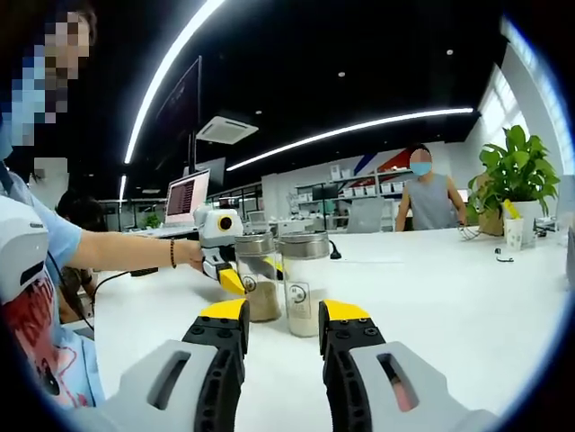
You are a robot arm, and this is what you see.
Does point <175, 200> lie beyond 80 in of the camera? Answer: No
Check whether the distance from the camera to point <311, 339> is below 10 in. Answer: Yes
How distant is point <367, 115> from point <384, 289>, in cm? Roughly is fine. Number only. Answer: 389
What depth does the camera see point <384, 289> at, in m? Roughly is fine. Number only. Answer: 0.29
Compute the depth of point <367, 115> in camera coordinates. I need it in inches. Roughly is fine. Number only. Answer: 125
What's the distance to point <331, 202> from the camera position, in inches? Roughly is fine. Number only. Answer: 160
